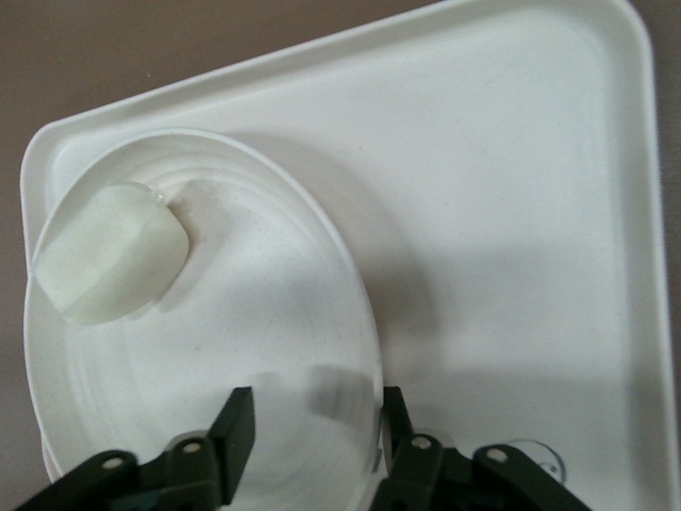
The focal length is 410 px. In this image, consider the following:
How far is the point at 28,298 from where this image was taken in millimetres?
220

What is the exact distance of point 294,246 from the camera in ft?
0.581

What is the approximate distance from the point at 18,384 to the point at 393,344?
0.849 ft

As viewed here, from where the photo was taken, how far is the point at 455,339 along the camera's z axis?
152 millimetres

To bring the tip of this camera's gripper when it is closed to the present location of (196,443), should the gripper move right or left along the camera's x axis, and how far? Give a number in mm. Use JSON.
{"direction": "left", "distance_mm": 31}

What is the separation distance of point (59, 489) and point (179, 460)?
0.026 metres

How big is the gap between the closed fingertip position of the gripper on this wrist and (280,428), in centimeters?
2.6

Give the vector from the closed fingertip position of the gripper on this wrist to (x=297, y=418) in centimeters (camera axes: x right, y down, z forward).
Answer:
(-0.9, 0.9, 1.1)

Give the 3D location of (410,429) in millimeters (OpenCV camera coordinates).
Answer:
(21, 53, 126)

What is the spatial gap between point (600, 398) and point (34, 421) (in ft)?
1.034

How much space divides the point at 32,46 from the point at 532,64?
0.281 metres

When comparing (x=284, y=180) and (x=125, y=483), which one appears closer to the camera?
(x=125, y=483)

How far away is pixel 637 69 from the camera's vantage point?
0.403ft

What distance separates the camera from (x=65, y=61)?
0.770 feet

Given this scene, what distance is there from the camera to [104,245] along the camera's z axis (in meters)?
0.173

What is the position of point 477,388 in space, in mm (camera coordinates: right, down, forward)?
(49, 48, 150)

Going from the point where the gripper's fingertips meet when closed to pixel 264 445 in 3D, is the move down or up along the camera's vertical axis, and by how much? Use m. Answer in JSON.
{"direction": "down", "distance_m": 0.024}

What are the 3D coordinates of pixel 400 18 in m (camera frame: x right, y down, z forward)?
(0.020, -0.085, 0.146)

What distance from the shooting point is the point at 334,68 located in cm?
16.5

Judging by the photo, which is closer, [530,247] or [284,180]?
[530,247]

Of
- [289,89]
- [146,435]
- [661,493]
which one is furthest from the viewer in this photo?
[146,435]

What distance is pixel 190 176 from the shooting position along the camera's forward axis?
19.6 cm

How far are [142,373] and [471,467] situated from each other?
178 millimetres

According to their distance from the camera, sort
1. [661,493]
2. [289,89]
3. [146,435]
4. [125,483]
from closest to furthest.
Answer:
[125,483] < [661,493] < [289,89] < [146,435]

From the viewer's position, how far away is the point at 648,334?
12.9 cm

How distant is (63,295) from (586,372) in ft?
0.675

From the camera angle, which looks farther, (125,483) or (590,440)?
(590,440)
